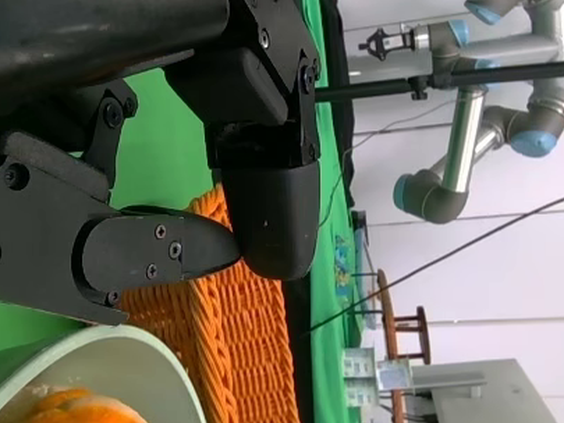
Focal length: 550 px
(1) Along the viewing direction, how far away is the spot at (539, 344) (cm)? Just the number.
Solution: 214.9
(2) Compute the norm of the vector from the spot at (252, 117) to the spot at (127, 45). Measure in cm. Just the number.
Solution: 5.5
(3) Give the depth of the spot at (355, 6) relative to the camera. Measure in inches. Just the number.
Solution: 77.2
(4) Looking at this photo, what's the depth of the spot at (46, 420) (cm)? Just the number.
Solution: 13.2
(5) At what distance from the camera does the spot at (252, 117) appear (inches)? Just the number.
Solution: 5.0
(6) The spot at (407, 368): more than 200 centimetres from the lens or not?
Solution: no
